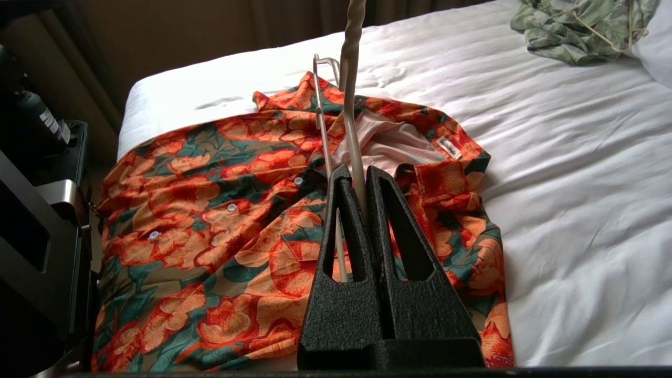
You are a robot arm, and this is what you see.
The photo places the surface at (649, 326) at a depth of 338 millimetres.
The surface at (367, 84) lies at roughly 739 millimetres from the camera.
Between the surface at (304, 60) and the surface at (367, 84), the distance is 188 millimetres.
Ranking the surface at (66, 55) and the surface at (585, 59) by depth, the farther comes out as the surface at (66, 55).
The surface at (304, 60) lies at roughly 822 millimetres from the camera.
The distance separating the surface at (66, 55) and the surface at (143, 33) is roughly 292 millimetres.
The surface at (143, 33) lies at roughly 1404 millimetres from the camera.
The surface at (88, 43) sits 1321 millimetres from the camera.
